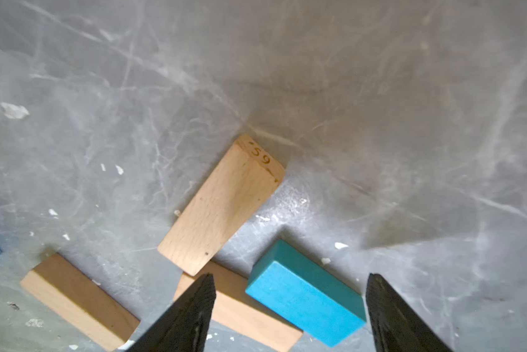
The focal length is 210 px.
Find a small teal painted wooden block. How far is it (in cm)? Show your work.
Position in the image: (306, 293)
Opposite edges: (257, 261), (355, 331)
Size in the image = √((355 - 257)² + (331 - 261)²) = 120 px
Real size ≈ 6.3 cm
Depth = focal length · real size / size in the image = 210 · 6.3 / 120 = 11.0 cm
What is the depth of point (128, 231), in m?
0.128
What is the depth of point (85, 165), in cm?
11.4
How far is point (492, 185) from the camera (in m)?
0.089
